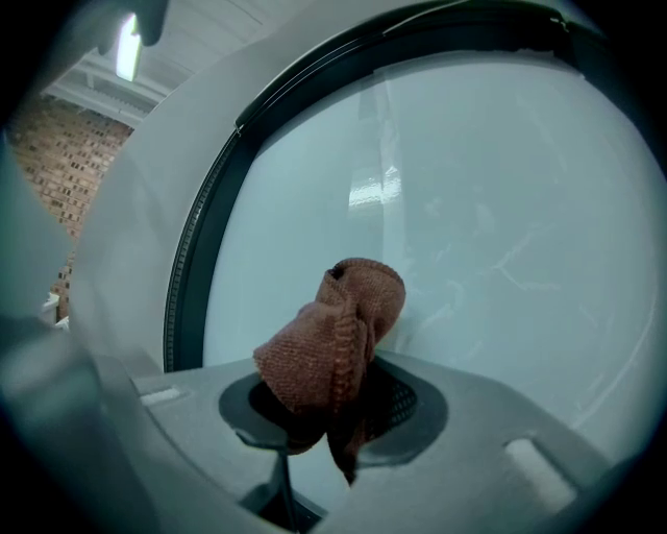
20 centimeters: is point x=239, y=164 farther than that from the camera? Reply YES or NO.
YES
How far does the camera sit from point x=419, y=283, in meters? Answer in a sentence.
Point x=419, y=283 lies at roughly 0.092 meters from the camera.
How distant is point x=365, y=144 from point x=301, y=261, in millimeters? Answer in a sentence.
A string stretched from point x=301, y=261 to point x=365, y=144 would measure 152 millimeters.
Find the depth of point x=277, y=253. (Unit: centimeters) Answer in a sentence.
Point x=277, y=253 is at a depth of 18.8 centimeters.
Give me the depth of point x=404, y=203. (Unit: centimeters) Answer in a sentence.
Point x=404, y=203 is at a depth of 11.0 centimeters.
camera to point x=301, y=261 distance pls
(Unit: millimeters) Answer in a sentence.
The camera is separated from point x=301, y=261 by 159 millimeters.
